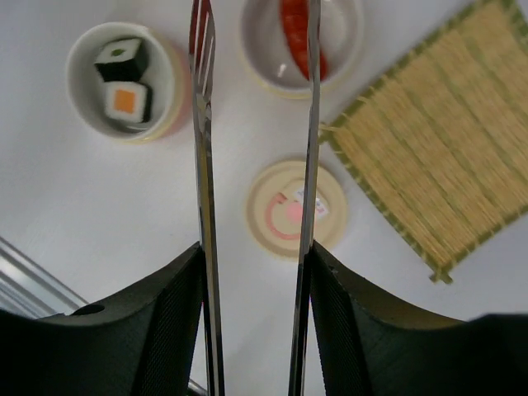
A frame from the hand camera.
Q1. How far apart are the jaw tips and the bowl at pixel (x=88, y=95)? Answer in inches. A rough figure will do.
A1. About 11 inches straight-line.

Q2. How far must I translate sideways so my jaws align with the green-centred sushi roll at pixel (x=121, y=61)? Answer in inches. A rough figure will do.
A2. 5 inches to the left to line up with the green-centred sushi roll at pixel (x=121, y=61).

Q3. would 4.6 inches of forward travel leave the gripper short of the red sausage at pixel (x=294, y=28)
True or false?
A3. true

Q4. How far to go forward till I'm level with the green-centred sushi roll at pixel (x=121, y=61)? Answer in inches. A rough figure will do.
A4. Roughly 8 inches.

